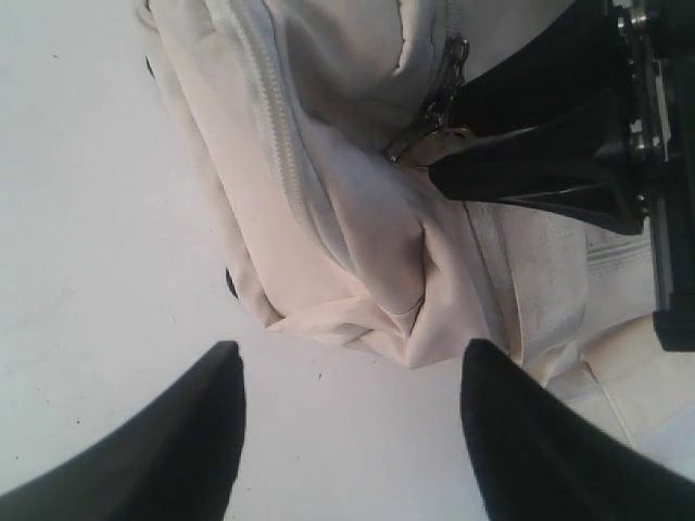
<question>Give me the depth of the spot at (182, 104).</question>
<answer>Its depth is about 0.320 metres.</answer>
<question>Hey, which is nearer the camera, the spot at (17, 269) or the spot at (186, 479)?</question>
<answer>The spot at (186, 479) is nearer.</answer>
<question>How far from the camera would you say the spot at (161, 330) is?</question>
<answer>Somewhere near 0.288 metres.</answer>
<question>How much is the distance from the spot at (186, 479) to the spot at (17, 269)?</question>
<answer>About 0.247 metres apart.</answer>
